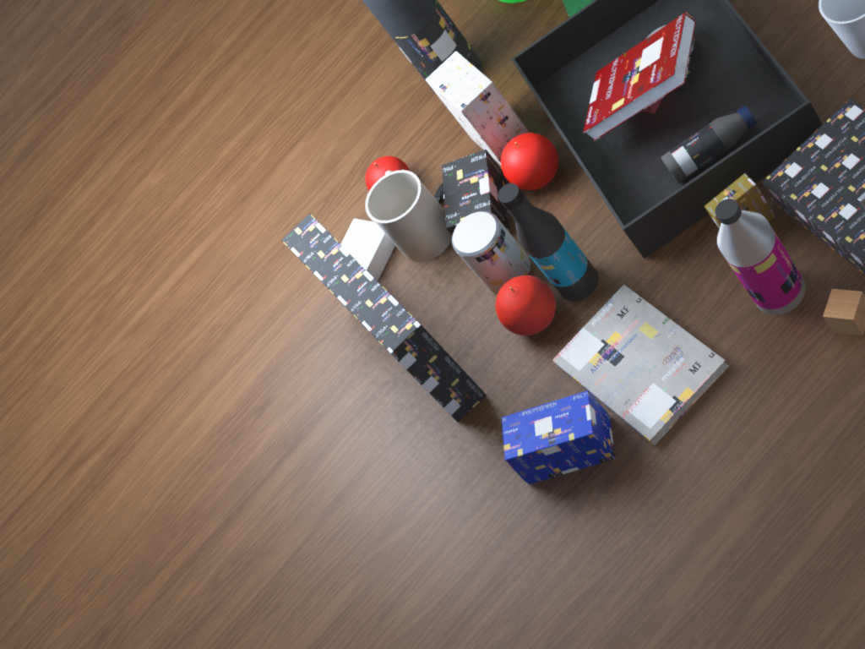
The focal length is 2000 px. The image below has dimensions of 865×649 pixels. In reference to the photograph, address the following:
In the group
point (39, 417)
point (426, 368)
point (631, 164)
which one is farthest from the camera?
point (39, 417)

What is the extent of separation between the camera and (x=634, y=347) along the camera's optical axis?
2663 mm

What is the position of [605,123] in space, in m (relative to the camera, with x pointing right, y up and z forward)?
(0.243, 0.282, 2.811)

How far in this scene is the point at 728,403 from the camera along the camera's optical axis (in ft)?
8.43

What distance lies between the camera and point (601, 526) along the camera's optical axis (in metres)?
2.56

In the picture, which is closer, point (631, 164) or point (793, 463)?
point (793, 463)

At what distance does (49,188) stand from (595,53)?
1.02 metres

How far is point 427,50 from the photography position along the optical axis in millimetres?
2995

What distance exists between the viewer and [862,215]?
2551mm

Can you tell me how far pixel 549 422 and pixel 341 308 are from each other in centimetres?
49.5

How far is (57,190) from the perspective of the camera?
3.42 metres

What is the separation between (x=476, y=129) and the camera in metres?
2.88

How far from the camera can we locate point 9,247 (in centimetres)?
339.9

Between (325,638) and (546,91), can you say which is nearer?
(325,638)

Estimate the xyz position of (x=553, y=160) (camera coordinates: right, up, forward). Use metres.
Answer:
(0.174, 0.234, 2.864)

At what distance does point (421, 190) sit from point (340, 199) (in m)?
0.26

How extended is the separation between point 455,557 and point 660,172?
619 millimetres

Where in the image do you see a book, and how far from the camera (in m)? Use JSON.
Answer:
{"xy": [640, 364], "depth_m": 2.645}

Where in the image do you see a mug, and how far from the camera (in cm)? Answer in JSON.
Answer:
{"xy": [409, 215], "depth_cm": 285.6}
